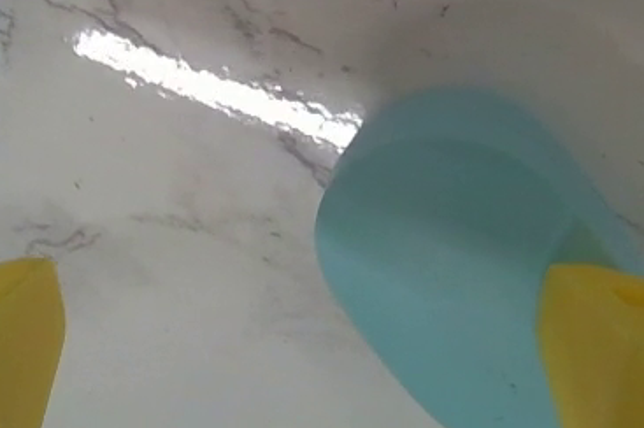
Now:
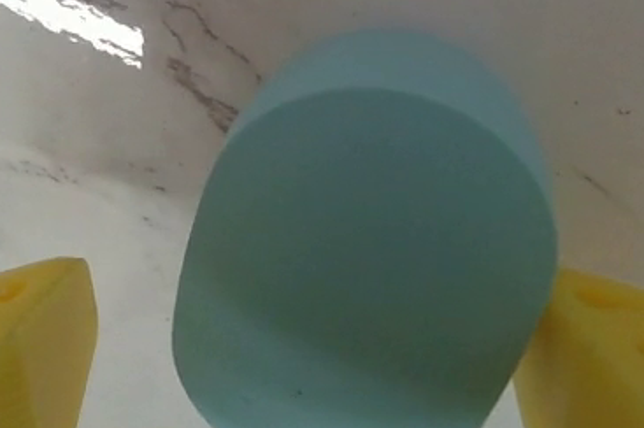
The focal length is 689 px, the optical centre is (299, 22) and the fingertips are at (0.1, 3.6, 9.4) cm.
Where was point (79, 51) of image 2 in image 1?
[211, 129]
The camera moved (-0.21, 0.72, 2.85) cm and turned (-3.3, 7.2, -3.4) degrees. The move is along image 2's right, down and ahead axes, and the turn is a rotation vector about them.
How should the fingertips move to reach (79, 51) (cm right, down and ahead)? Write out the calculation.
In image 1: (211, 129)
Lens distortion: small
Without the rotation = (211, 129) rotated by (3.3, -7.2, 3.4) degrees = (117, 83)
Disparity in x = 117 − 79 = 38 px
Pixels from centre = 117 − 299 = -182 px
Depth = (focal length × move right − pixels from centre × move ahead) / disparity = (689 × (-0.21) − (-182) × 2.85) / 38 = (-144.69 − (-518.7)) / 38 = 374.01 / 38 = 9.8 cm
Right of the camera = (x − centre x) × depth / focal length = (79 − 299) × 9.8 / 689 = -3.1 cm
Down from the camera = (y − centre y) × depth / focal length = (51 − 22) × 9.8 / 689 = 0.4 cm
Offset = (right, down, depth) − fingertips = (-3.1, 0.4, 9.8) − (0.1, 3.6, 9.4) = (-3.2, -3.2, 0.4) cm
Between the fingers? no
